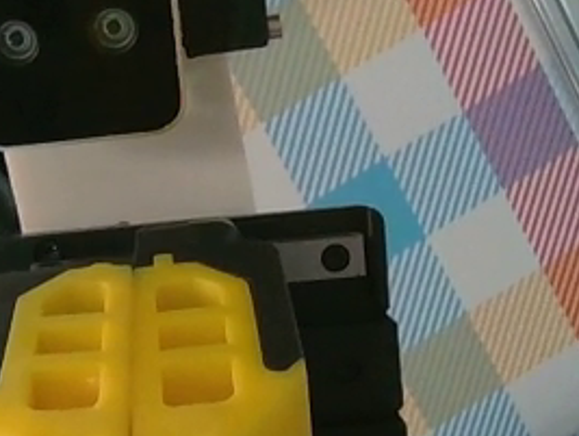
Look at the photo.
[request] Compare the depth of the spot at pixel (458, 257) and the spot at pixel (74, 11); which is closer to the camera?
[reply] the spot at pixel (74, 11)
[request] Can you estimate how far the spot at pixel (497, 239) is from the spot at pixel (211, 287)?
[reply] 76.6 cm
[request] I'd like to know which is nearer the camera: the spot at pixel (211, 287) or the spot at pixel (430, 248).
[reply] the spot at pixel (211, 287)
[request] How far into the scene is the spot at pixel (59, 146), counting from the camera?
[reply] 17.1 cm
[request] Give me the depth of the spot at pixel (560, 421).
[reply] 91.6 cm
